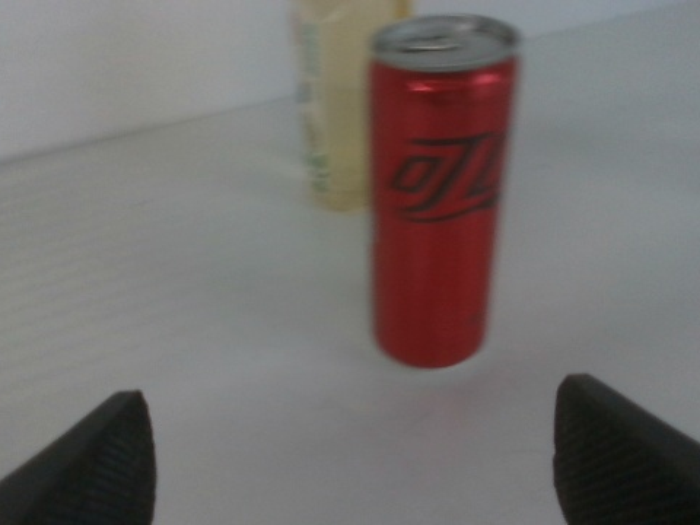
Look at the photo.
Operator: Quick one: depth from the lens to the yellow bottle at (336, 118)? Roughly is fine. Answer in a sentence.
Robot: Measured from the camera, the yellow bottle at (336, 118) is 39 centimetres away.
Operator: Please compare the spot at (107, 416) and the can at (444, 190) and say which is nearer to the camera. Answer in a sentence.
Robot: Looking at the spot at (107, 416) and the can at (444, 190), the camera sits closer to the spot at (107, 416).
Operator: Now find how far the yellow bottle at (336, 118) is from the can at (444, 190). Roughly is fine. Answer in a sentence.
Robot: The real-world distance between the can at (444, 190) and the yellow bottle at (336, 118) is approximately 16 centimetres.
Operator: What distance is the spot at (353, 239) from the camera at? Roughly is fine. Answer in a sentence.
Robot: The camera is separated from the spot at (353, 239) by 41 centimetres.
